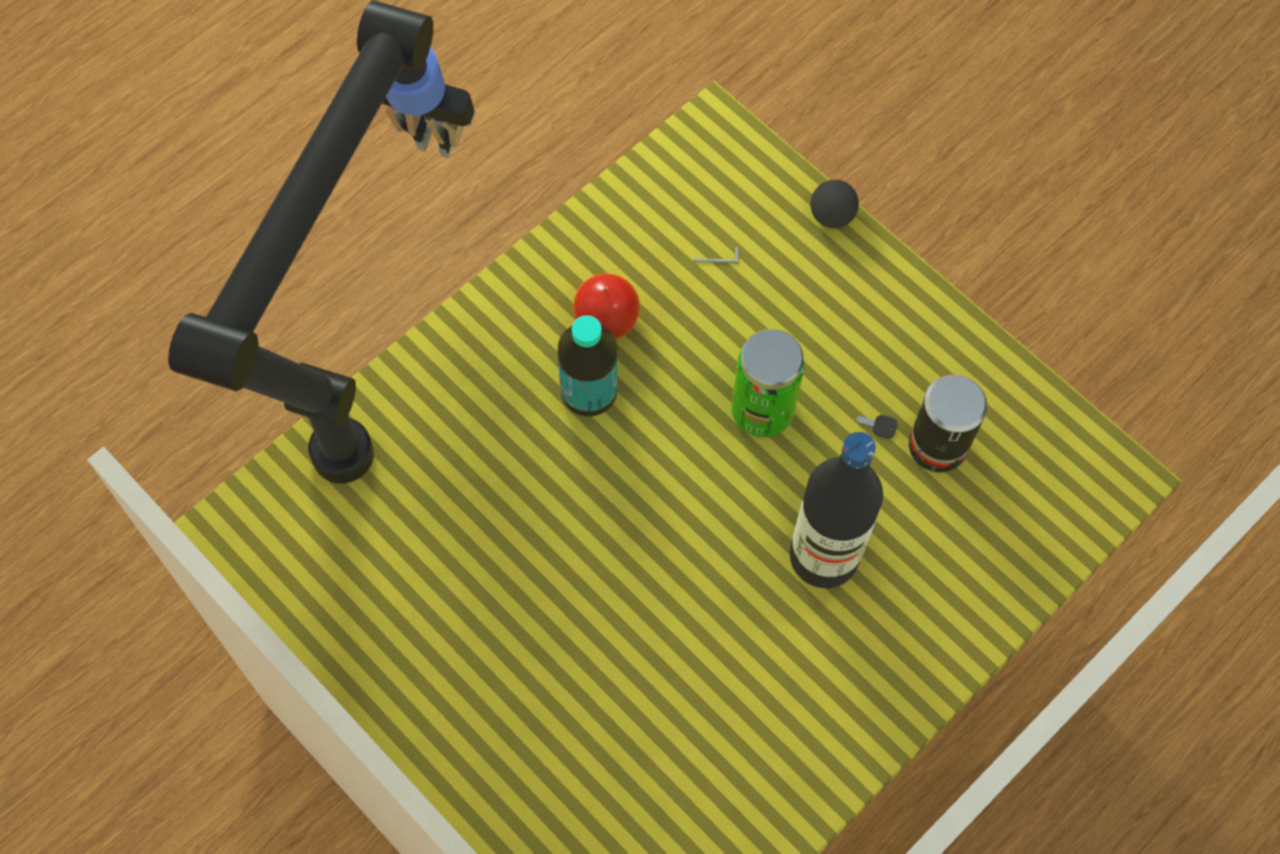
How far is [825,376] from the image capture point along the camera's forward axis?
1970mm

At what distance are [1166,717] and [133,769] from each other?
1502 mm

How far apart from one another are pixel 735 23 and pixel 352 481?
1.446 metres

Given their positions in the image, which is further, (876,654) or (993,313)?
(993,313)

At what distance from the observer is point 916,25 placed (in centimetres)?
304.0

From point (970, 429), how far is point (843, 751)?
35.9cm

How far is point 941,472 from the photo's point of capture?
191.8 cm

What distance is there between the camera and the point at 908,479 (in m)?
1.920

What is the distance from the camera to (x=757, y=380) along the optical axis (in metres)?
1.815

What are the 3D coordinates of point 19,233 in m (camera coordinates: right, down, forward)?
(-1.017, -0.317, 2.856)

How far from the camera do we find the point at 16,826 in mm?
2471

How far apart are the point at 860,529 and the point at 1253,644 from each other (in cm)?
115.1

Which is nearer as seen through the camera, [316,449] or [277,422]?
[316,449]

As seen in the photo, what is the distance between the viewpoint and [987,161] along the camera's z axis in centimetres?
293.0

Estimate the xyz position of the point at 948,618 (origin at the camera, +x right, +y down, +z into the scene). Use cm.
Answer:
(32.9, 20.4, 185.7)

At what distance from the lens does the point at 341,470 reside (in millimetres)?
1881

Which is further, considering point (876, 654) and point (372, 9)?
point (876, 654)

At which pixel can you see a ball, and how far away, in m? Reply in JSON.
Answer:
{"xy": [834, 203], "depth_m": 1.999}
